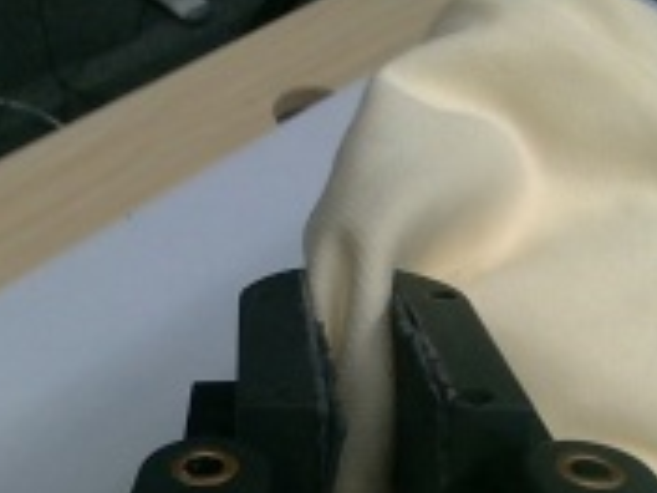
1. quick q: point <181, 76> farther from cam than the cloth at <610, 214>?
yes
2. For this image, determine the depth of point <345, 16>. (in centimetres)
about 58.3 centimetres
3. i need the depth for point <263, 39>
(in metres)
about 0.558 metres
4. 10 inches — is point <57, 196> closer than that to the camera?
no
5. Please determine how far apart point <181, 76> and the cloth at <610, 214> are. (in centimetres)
about 41.5 centimetres
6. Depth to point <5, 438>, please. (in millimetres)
about 324 millimetres
